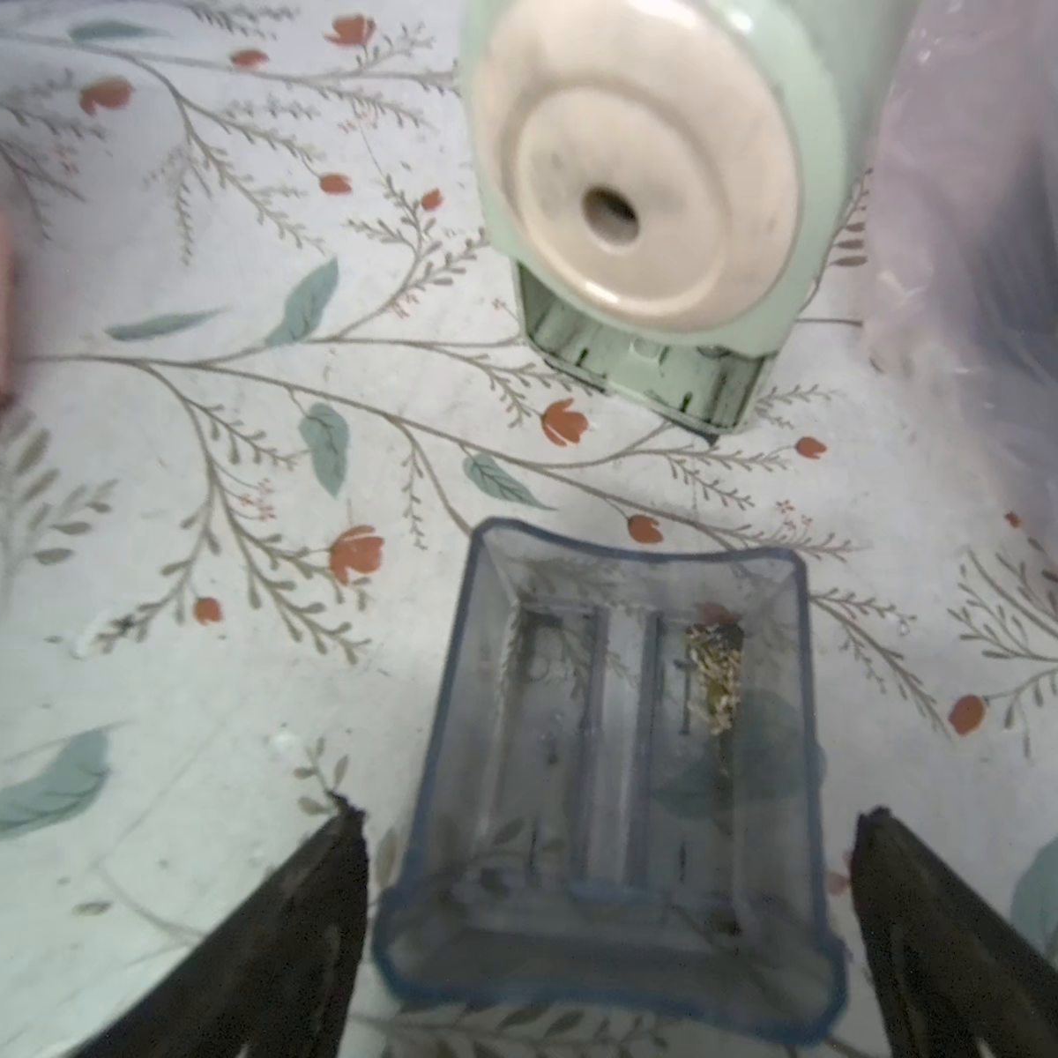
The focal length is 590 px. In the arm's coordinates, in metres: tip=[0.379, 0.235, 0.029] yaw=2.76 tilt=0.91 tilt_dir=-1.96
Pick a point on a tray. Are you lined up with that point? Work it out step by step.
Tray: at (613, 770)
Spot straight below the gripper: (616, 852)
Offset right in the picture ≈ -0.001 m
Offset up in the picture ≈ 0.013 m
Picture right, in the arm's axes = (cos(yaw), sin(yaw)) = (cos(2.76), sin(2.76)) = (-0.928, 0.372)
Picture up, in the arm's axes = (-sin(yaw), cos(yaw)) = (-0.372, -0.928)
Move = offset right × picture right + offset up × picture up = -0.001 × (-0.928, 0.372) + 0.013 × (-0.372, -0.928) = (-0.004, -0.012) m
Goal = tip + move = (0.379, 0.235) + (-0.004, -0.012) = (0.375, 0.223) m
Distance to move = √((-0.004)² + (-0.012)²) = 0.013 m
Lined up (within 0.02 m)? 0.013 < 0.02, so yes
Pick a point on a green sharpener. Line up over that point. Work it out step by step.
Green sharpener: at (645, 183)
Spot straight below the gripper: (616, 852)
Offset right in the picture ≈ 0.002 m
Offset up in the picture ≈ 0.073 m
Picture right, in the arm's axes = (cos(yaw), sin(yaw)) = (cos(2.76), sin(2.76)) = (-0.928, 0.372)
Picture up, in the arm's axes = (-sin(yaw), cos(yaw)) = (-0.372, -0.928)
Move = offset right × picture right + offset up × picture up = 0.002 × (-0.928, 0.372) + 0.073 × (-0.372, -0.928) = (-0.029, -0.067) m
Goal = tip + move = (0.379, 0.235) + (-0.029, -0.067) = (0.350, 0.168) m
Distance to move = √((-0.029)² + (-0.067)²) = 0.073 m
Lined up already (within 0.02 m)? 0.073 ≥ 0.02, so no
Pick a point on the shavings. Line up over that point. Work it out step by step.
Shavings: at (718, 668)
Spot straight below the gripper: (616, 852)
Offset right in the picture ≈ 0.021 m
Offset up in the picture ≈ 0.031 m
Picture right, in the arm's axes = (cos(yaw), sin(yaw)) = (cos(2.76), sin(2.76)) = (-0.928, 0.372)
Picture up, in the arm's axes = (-sin(yaw), cos(yaw)) = (-0.372, -0.928)
Move = offset right × picture right + offset up × picture up = 0.021 × (-0.928, 0.372) + 0.031 × (-0.372, -0.928) = (-0.031, -0.021) m
Goal = tip + move = (0.379, 0.235) + (-0.031, -0.021) = (0.348, 0.214) m
Distance to move = √((-0.031)² + (-0.021)²) = 0.037 m
Lined up already (within 0.02 m)? 0.037 ≥ 0.02, so no
